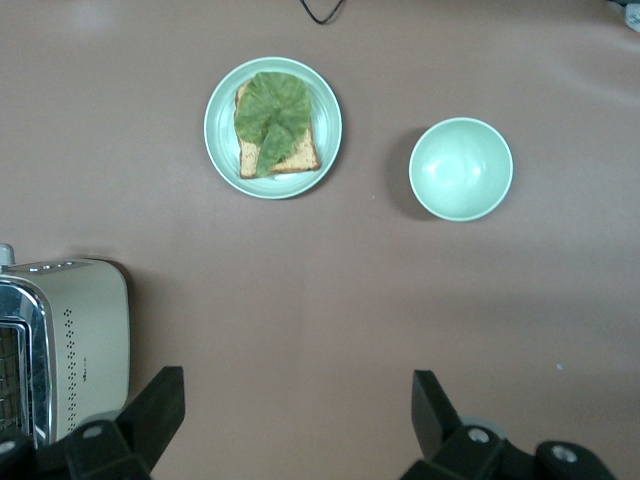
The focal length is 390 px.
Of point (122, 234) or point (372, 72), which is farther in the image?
point (122, 234)

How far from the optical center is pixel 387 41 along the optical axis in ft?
1.822

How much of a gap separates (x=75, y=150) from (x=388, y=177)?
0.484 m

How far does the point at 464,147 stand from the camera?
1.785 feet

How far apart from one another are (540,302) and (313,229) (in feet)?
1.162

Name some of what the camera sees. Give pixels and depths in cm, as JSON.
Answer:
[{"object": "toaster", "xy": [63, 345], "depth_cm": 45.9}]

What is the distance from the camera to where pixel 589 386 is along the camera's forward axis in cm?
57.6

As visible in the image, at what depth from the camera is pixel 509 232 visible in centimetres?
56.6

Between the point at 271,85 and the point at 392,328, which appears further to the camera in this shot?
the point at 392,328

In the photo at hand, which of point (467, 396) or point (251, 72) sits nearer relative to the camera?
point (251, 72)

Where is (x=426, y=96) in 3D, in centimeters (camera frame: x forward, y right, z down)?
(55.8, 14.9, -21.4)

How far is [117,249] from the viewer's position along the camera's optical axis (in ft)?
1.991

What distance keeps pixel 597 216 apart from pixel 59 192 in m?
0.814

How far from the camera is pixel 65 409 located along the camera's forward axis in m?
0.468

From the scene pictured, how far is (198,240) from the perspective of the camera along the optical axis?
598 mm

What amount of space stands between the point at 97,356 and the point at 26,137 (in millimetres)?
365

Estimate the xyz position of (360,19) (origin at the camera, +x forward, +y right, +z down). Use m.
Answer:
(0.555, 0.054, -0.324)

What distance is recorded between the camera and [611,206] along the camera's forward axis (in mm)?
553
